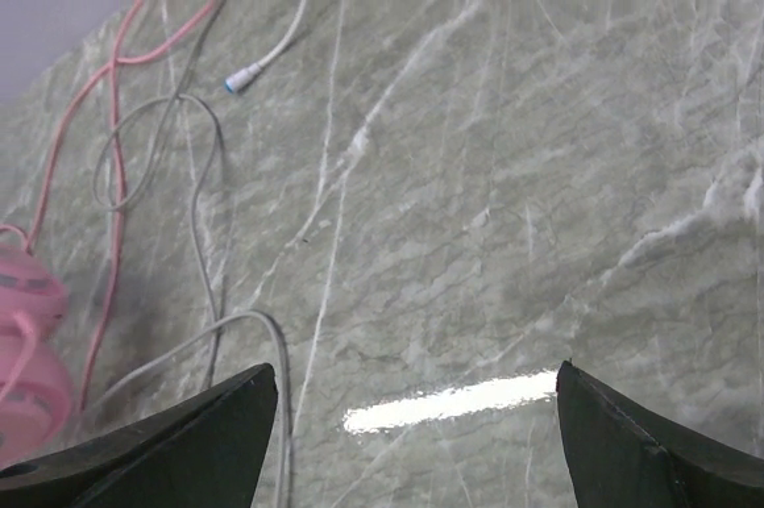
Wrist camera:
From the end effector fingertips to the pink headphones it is thirty centimetres.
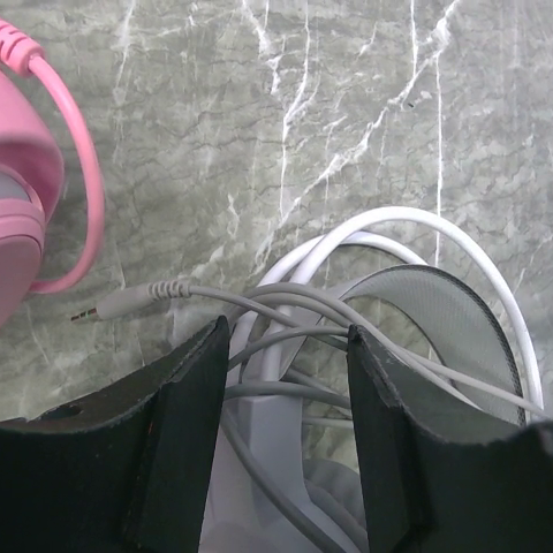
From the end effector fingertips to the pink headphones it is nine centimetres.
